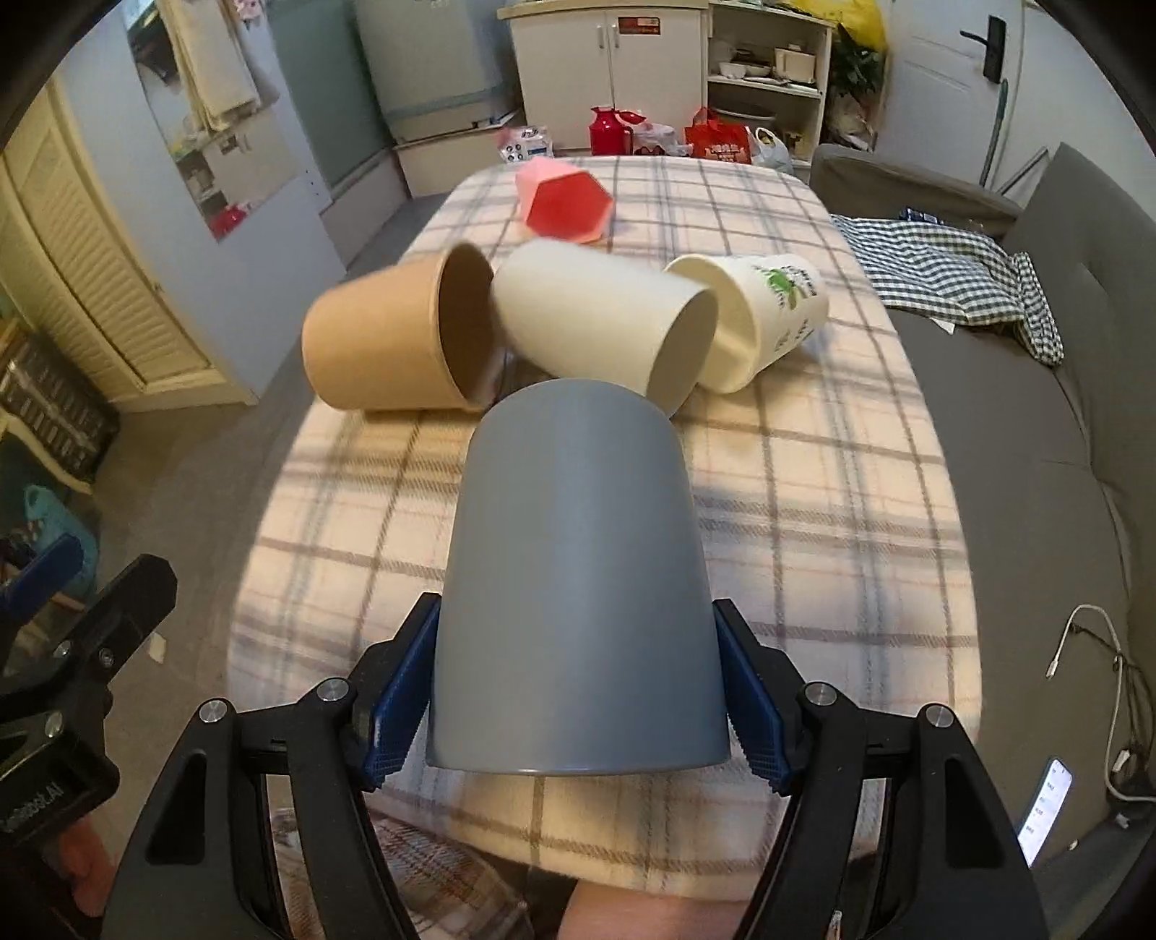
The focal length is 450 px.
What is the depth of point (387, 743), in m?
0.07
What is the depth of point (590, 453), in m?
0.10
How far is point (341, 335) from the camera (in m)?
0.18
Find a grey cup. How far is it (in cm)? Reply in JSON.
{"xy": [575, 601], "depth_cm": 8.3}
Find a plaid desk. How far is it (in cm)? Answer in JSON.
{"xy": [831, 507], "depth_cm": 18.9}
